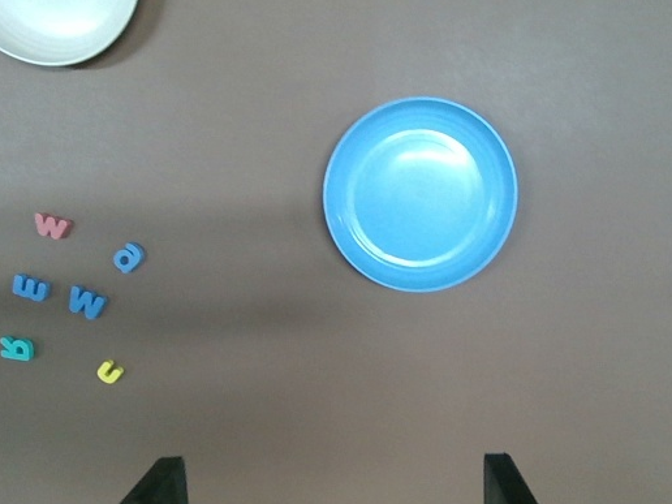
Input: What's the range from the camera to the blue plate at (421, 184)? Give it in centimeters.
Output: About 53.1 centimeters.
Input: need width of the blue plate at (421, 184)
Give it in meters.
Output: About 0.197 meters.
